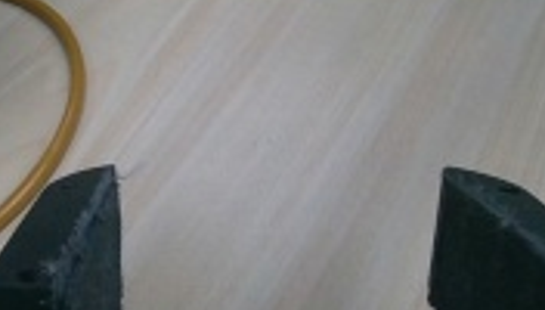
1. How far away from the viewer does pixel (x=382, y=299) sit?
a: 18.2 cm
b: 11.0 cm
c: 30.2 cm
a: 18.2 cm
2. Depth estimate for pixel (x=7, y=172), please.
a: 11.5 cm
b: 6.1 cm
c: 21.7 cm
c: 21.7 cm
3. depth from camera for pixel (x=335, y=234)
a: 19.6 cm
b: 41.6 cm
a: 19.6 cm
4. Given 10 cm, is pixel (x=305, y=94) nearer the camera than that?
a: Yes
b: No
b: No
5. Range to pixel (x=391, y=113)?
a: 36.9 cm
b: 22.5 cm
b: 22.5 cm
